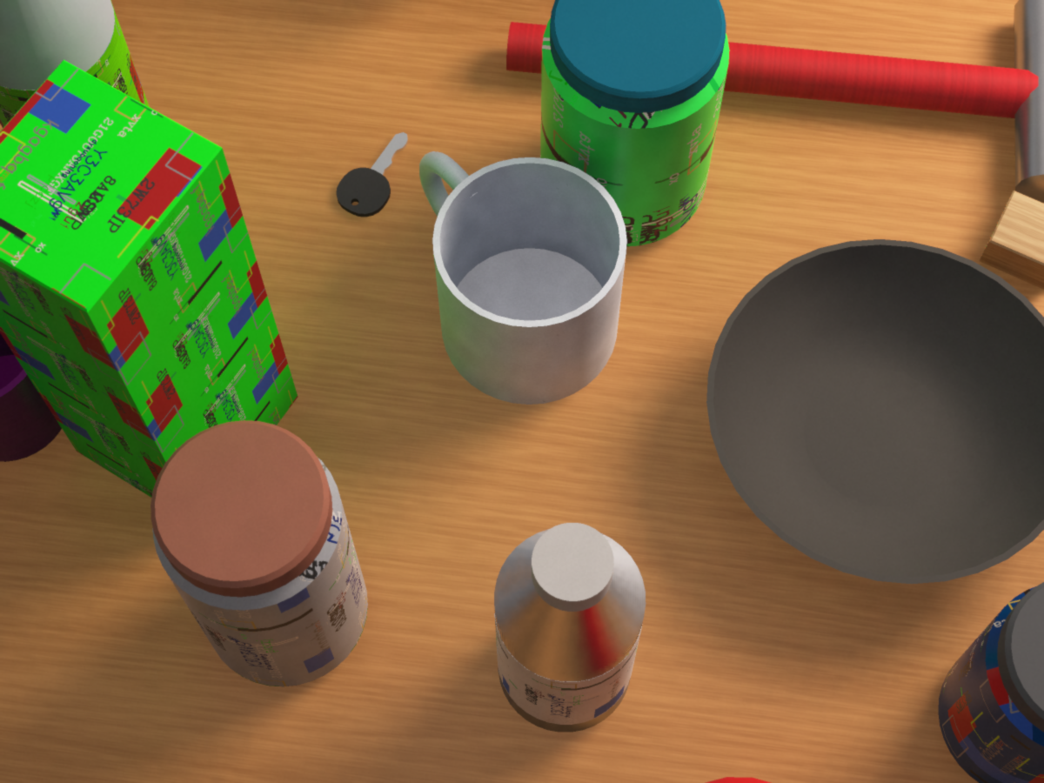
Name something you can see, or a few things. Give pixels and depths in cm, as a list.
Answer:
- bowl [885,411]: 78.8 cm
- jar [636,103]: 71.5 cm

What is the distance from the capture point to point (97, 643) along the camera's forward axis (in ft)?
2.449

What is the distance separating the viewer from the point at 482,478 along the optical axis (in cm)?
77.8

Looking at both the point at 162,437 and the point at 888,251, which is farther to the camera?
the point at 888,251

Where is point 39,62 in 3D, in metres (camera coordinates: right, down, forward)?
(-0.203, -0.138, 0.704)

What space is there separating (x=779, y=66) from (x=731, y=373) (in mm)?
175

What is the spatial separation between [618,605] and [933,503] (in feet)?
0.681

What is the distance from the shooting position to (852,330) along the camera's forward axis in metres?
0.799

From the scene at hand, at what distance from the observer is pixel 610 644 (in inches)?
24.98

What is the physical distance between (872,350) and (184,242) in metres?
0.349

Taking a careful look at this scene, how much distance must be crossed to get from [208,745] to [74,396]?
6.44 inches

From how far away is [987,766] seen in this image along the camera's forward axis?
2.270ft

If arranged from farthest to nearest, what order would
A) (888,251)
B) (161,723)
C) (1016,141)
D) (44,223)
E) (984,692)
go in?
(1016,141)
(888,251)
(161,723)
(984,692)
(44,223)

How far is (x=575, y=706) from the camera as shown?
27.07 inches

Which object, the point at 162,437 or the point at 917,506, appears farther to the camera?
the point at 917,506

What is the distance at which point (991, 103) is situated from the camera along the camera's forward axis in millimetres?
841

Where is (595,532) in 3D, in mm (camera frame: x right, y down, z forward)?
(27, 52, 614)

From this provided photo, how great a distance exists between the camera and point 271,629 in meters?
0.654
